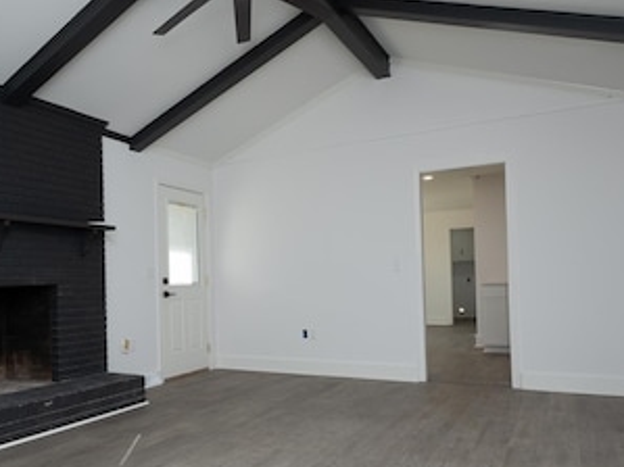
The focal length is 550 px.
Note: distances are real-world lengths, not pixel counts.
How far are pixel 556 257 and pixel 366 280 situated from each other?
1738 millimetres

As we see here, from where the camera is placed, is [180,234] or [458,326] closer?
[180,234]

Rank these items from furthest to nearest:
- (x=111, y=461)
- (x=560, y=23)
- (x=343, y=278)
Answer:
(x=343, y=278), (x=560, y=23), (x=111, y=461)

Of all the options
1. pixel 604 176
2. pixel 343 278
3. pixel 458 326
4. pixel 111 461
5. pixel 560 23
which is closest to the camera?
pixel 111 461

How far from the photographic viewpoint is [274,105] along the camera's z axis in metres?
6.00

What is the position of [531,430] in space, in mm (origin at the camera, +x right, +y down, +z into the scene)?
(1449, 1343, 3807)

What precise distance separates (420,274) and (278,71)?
2.40 metres

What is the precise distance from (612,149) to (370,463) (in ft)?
11.3

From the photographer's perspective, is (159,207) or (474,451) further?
(159,207)

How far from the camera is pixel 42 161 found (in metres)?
4.39

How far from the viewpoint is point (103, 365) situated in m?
4.78

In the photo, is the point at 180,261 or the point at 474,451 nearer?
the point at 474,451

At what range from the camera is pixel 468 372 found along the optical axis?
19.6ft

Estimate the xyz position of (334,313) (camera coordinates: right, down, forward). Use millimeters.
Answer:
(211, 876, 5894)

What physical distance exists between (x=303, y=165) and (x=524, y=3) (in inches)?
111

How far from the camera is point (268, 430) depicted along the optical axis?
12.3ft

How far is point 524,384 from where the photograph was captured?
506 centimetres

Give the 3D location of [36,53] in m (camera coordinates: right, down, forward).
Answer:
(-1.98, -1.28, 3.85)

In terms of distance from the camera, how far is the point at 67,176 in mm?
4641

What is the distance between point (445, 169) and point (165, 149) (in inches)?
113

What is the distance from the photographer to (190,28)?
4373mm

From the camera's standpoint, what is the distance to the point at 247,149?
21.2 ft

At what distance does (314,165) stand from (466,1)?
7.99ft
